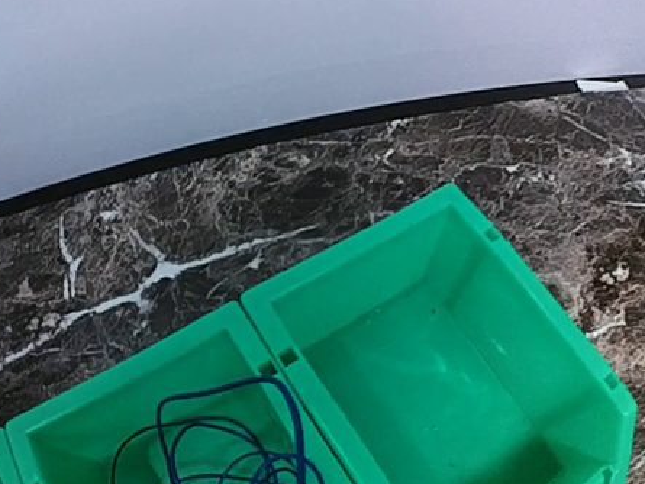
i need the depth for the point at (351, 129) -> 37.1 cm
Point to a dark marble table, then give the depth in cm. -> (131, 254), 31.4 cm
Depth to the point at (513, 383), please. -> 25.6 cm
